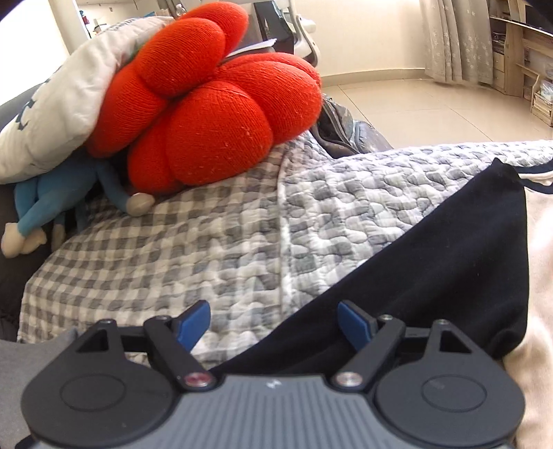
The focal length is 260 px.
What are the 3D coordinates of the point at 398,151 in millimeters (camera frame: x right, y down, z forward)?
(156, -115, 281)

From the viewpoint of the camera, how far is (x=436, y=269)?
14.6 cm

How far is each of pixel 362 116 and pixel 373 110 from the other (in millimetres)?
120

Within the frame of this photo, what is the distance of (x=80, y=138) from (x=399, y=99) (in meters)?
1.708

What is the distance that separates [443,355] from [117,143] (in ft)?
1.326

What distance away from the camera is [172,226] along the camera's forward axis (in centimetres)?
29.7

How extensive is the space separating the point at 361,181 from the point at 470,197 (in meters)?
0.109

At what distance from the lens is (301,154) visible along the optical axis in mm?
369

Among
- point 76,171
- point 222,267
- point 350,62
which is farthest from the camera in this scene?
point 350,62

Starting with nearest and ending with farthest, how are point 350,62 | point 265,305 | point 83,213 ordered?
point 265,305 → point 83,213 → point 350,62

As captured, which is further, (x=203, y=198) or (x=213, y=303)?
(x=203, y=198)

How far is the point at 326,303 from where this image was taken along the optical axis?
0.503 feet

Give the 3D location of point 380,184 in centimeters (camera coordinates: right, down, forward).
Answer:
(10.3, -5.7, 22.8)

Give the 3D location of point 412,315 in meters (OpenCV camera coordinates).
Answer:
(0.082, 0.042, 0.132)

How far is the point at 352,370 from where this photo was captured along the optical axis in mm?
64

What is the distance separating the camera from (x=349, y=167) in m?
0.255

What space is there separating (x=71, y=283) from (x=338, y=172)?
37.0 cm

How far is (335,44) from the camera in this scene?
151.1cm

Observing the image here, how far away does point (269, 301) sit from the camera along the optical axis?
193 millimetres

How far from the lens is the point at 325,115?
549 mm

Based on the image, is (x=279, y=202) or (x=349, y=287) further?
(x=279, y=202)

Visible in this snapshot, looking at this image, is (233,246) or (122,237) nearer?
(233,246)

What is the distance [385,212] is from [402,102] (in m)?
1.565
